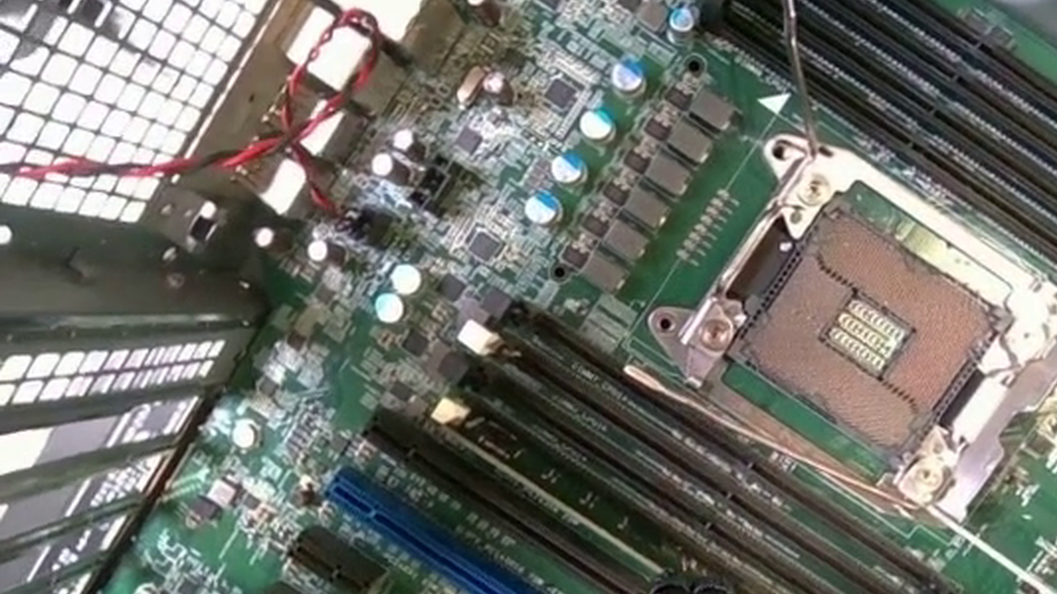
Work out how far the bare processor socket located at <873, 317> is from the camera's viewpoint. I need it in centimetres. 21.2cm
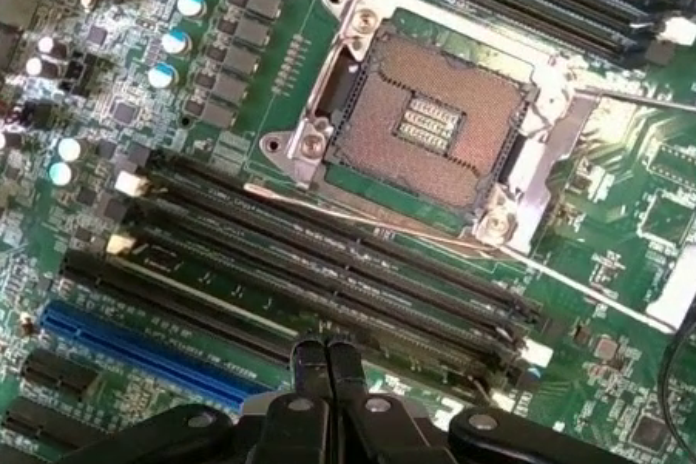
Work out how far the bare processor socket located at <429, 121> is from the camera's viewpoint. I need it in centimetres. 21.2cm
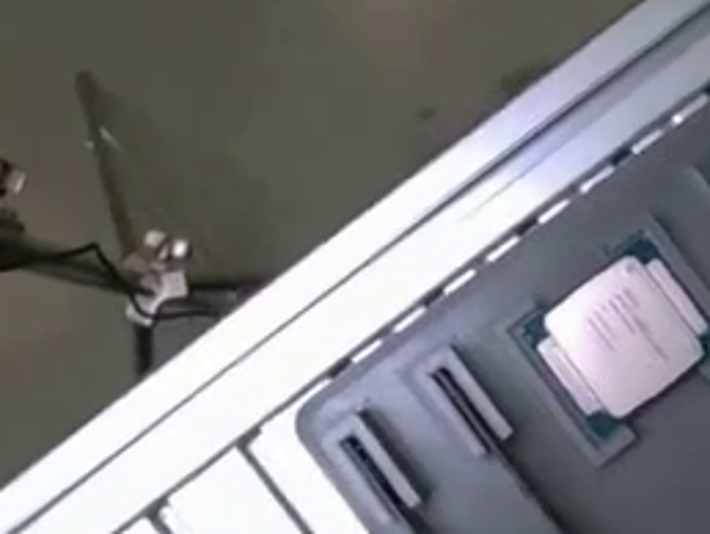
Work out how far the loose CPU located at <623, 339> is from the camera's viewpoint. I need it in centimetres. 34.8cm
